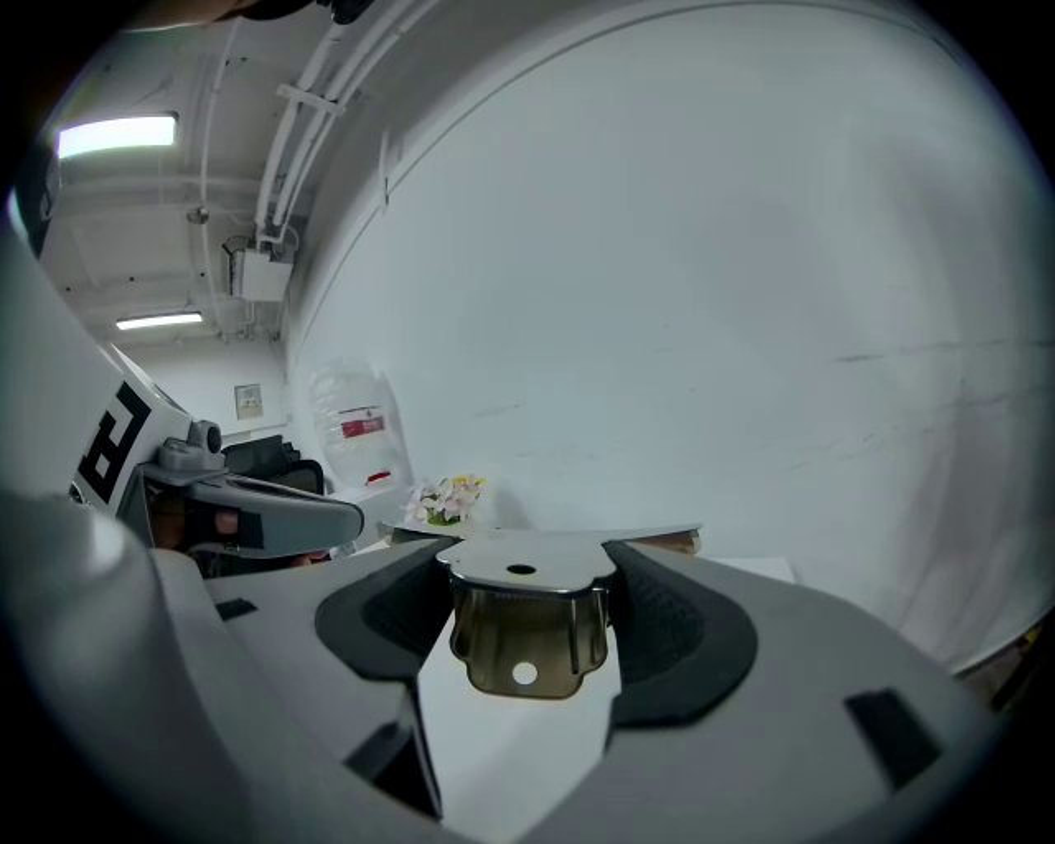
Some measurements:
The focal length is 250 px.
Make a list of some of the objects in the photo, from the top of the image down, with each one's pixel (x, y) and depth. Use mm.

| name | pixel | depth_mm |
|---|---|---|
| clear plastic bag | [358, 440] | 820 |
| flower bouquet | [450, 501] | 484 |

